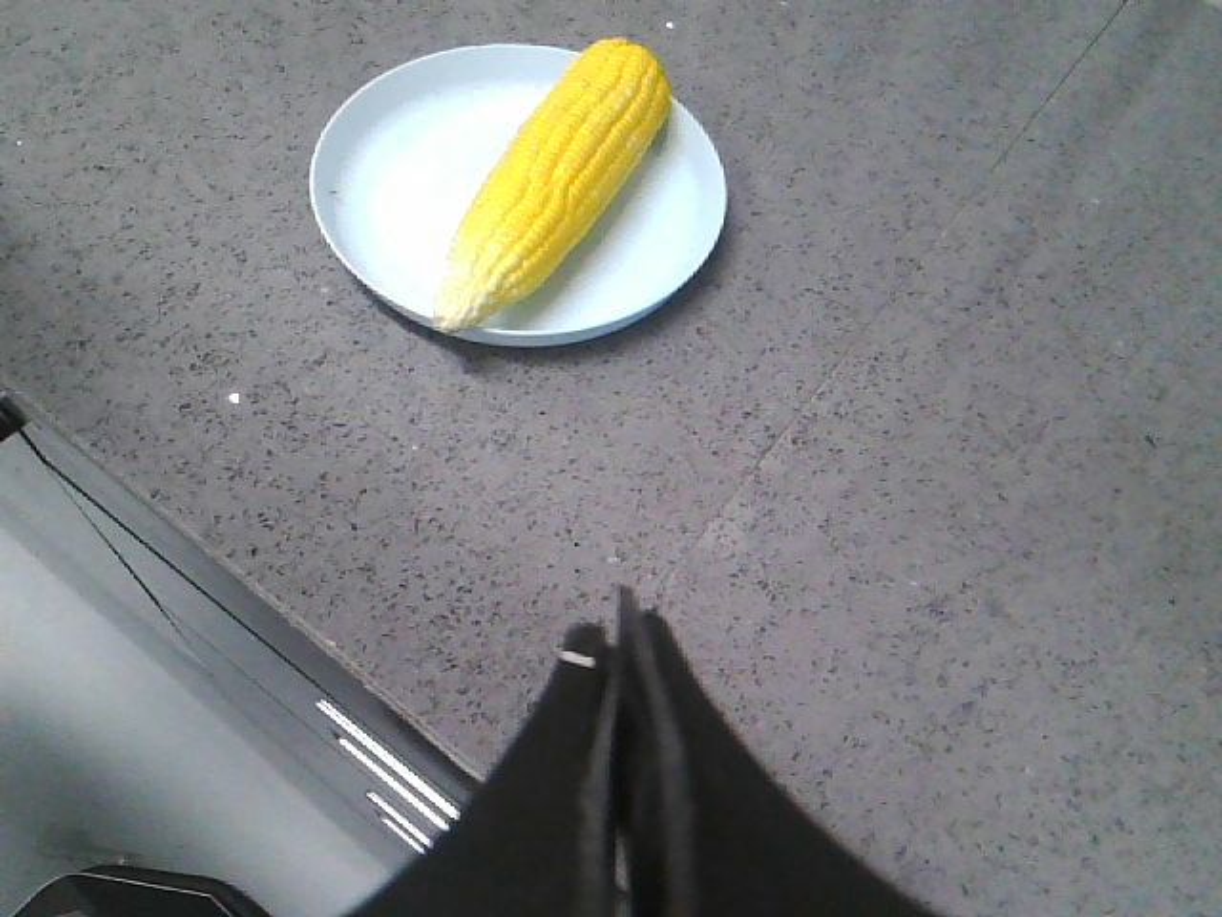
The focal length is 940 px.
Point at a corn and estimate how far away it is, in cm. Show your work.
Location: (587, 134)
Edge pixels: (503, 158), (591, 225)
Size in the image = sqrt((591 - 503)^2 + (225 - 158)^2) = 111 px
Real size: about 4.6 cm
Distance = focal length * real size / size in the image = 940 * 4.6 / 111 = 39.0 cm
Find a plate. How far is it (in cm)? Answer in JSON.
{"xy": [405, 153], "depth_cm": 45.0}
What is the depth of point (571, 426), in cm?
37.6
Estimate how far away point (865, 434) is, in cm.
38.7
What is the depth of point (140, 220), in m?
0.414
